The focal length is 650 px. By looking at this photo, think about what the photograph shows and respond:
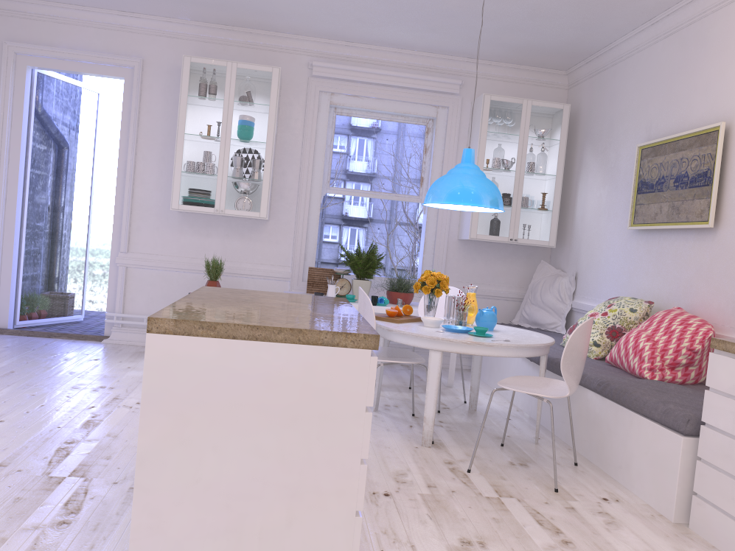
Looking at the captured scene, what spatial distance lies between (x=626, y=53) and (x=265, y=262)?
3.55 meters

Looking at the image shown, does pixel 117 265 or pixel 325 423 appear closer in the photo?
pixel 325 423

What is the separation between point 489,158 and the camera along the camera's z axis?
5.86 meters

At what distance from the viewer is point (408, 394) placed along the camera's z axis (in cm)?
496

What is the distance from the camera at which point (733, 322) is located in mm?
3704

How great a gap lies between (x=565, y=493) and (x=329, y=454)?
1720 mm

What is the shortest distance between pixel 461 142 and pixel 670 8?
2174 millimetres

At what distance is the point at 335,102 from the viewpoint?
20.0 ft

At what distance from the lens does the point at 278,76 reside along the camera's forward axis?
18.4 feet

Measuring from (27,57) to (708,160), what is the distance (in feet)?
18.1

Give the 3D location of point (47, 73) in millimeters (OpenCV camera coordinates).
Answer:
(-2977, -1883, 6094)

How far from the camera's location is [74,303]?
6.76 metres

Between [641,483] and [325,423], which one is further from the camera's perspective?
[641,483]

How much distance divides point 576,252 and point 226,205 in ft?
10.2

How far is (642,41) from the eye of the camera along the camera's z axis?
497 cm

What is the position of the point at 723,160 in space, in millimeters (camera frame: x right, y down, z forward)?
(2142, -690, 3916)

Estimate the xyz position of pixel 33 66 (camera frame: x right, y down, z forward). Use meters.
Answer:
(-2.95, -1.85, 5.79)

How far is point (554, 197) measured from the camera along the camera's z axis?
5.95 m

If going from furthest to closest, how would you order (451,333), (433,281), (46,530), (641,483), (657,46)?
1. (657,46)
2. (433,281)
3. (451,333)
4. (641,483)
5. (46,530)

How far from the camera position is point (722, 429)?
2698 mm

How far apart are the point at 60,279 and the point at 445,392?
403 centimetres

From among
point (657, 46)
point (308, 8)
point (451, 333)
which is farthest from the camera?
point (308, 8)

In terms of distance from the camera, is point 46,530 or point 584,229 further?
point 584,229
